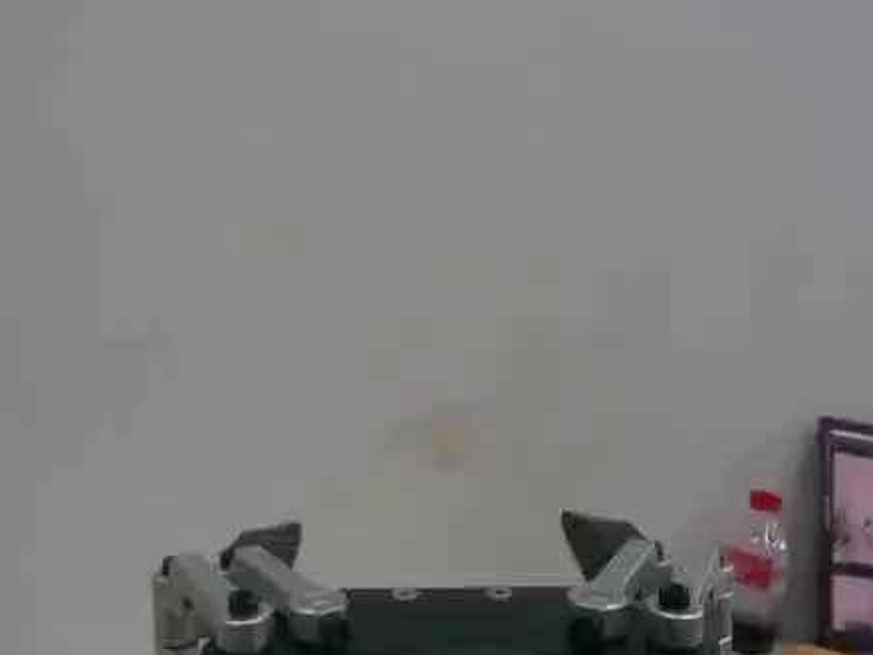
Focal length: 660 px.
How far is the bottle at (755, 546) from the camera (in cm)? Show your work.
Physical size ≈ 15.8 cm
Opposite edges: (755, 489), (755, 654)
Apparent size = 654 − 489 = 165 px
Distance from the camera = focal length × physical size ÷ apparent size = 660 × 15.8 ÷ 165 = 63.2 cm
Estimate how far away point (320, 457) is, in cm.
66.1
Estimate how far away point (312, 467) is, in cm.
66.1
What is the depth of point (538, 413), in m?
0.675
